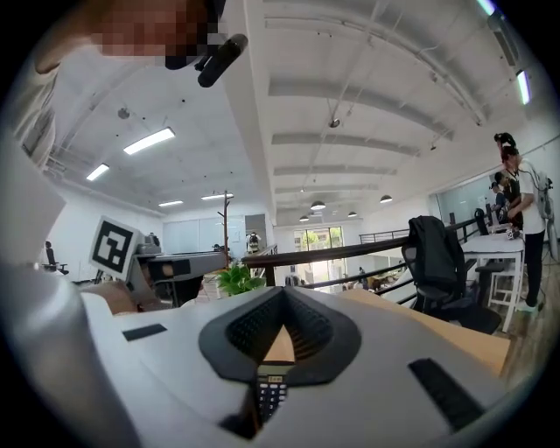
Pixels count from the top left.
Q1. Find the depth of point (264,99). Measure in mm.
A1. 1972

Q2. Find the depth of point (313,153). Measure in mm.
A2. 3826

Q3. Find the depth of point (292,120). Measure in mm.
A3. 2569

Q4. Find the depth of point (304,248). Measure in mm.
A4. 6697

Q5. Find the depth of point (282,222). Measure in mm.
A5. 7037

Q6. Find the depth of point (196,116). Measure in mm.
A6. 2028

